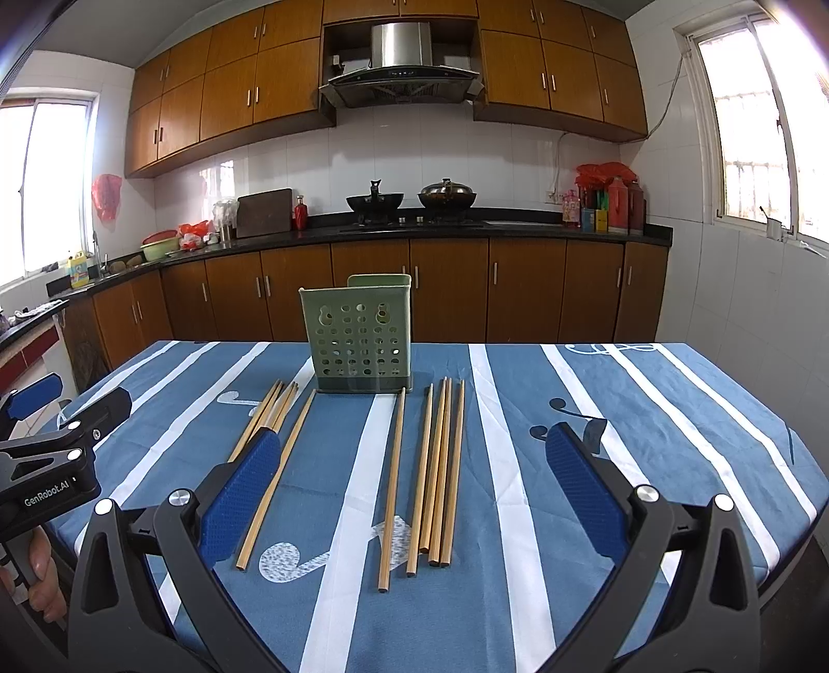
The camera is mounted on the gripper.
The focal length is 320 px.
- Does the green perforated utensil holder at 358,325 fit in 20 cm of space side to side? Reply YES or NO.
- YES
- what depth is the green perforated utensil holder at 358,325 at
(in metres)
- ~0.379 m
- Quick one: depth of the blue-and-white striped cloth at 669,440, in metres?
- ~0.275 m
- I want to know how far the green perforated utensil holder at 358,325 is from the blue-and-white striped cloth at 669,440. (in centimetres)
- ~40.8 cm
